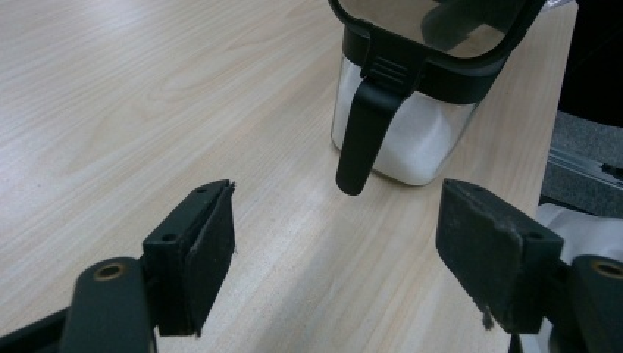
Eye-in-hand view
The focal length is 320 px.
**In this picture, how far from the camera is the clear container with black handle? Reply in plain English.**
Around 0.124 m.

